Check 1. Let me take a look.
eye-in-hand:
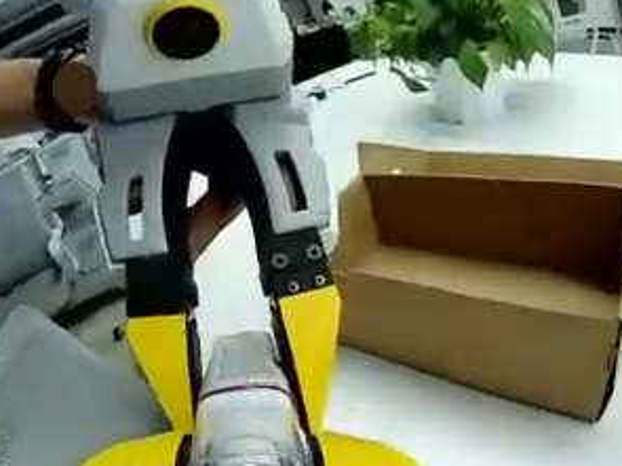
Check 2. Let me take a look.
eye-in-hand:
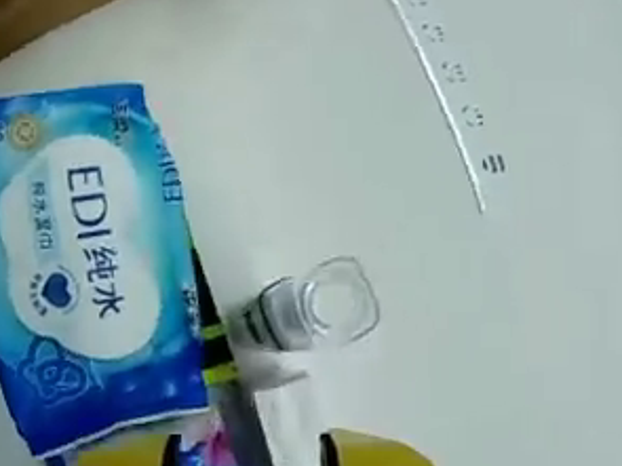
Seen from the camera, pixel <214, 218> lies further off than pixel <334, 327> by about 11.7 centimetres.
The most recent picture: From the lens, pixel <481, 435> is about 28.4 centimetres away.
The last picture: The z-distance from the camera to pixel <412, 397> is 27.3 centimetres.
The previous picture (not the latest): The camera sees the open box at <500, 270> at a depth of 39.1 centimetres.
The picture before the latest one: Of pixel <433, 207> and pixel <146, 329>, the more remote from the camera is pixel <433, 207>.
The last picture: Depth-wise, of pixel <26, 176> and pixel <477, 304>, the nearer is pixel <26, 176>.
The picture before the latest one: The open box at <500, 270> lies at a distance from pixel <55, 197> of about 254.3 centimetres.
